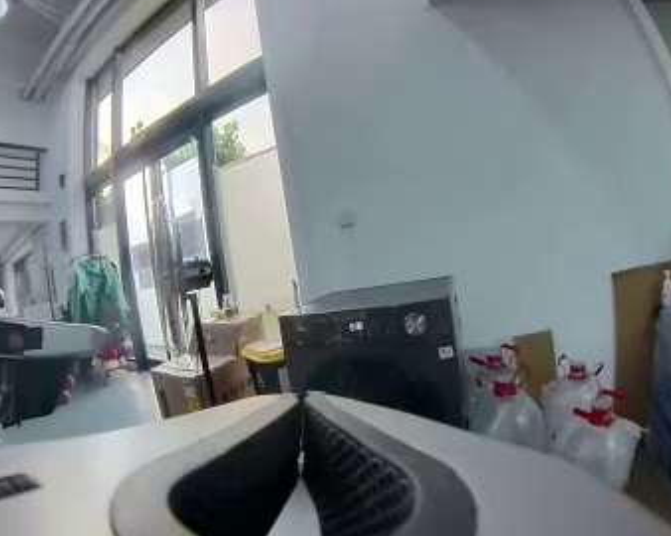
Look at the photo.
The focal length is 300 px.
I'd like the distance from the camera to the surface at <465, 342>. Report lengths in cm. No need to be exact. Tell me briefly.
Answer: The depth of the surface at <465, 342> is 156 centimeters.
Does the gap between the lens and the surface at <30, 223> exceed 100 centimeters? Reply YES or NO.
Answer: YES.
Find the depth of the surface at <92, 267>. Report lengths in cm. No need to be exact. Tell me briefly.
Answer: The distance from the camera to the surface at <92, 267> is 284 centimeters.
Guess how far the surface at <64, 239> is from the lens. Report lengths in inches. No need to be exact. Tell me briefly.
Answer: Seen from the camera, the surface at <64, 239> lies at a depth of 136 inches.
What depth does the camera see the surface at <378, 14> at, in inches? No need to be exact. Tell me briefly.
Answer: The surface at <378, 14> has a depth from the camera of 61 inches.
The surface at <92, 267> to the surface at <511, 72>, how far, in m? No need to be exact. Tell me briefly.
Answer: The surface at <92, 267> and the surface at <511, 72> are 4.17 meters apart.
